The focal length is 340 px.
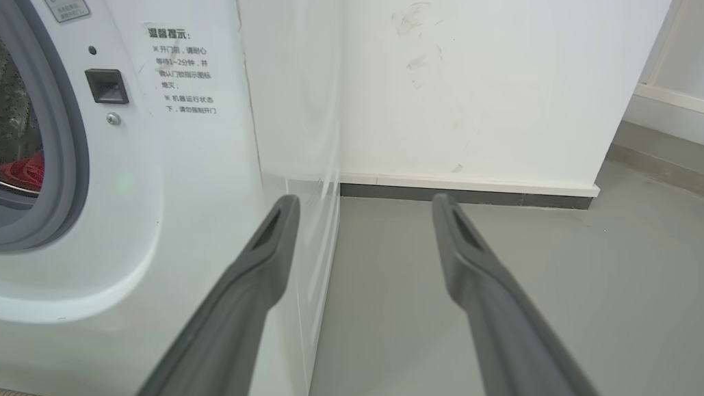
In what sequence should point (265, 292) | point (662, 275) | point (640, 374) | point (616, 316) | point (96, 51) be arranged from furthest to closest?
point (662, 275) → point (616, 316) → point (640, 374) → point (96, 51) → point (265, 292)

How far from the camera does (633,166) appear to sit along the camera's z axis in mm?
1139

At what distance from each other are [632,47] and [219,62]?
888 mm

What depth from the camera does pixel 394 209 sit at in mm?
923

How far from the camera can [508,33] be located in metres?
0.705

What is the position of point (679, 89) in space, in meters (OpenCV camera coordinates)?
(1.137, -0.374, 1.083)

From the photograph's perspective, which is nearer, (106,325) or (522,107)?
(106,325)

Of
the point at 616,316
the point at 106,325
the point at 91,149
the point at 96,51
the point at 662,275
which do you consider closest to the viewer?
the point at 96,51

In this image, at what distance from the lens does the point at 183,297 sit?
0.990 feet

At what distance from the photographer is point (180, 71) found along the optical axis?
0.186 metres

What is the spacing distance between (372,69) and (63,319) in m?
0.702

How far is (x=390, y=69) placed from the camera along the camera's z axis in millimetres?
778

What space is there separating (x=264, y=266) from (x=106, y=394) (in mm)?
521

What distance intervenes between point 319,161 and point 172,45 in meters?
0.303

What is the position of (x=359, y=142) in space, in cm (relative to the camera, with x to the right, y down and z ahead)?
(2.1, -14.8, 89.1)

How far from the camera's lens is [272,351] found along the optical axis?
13.61 inches

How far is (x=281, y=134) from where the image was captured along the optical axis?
0.270m

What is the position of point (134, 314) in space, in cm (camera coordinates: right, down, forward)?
(-20.5, 11.0, 32.3)

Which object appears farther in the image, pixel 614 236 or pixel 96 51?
pixel 614 236

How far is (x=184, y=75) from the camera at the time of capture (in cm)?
18.8

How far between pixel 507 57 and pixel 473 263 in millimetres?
797

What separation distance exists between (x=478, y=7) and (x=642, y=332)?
714 millimetres
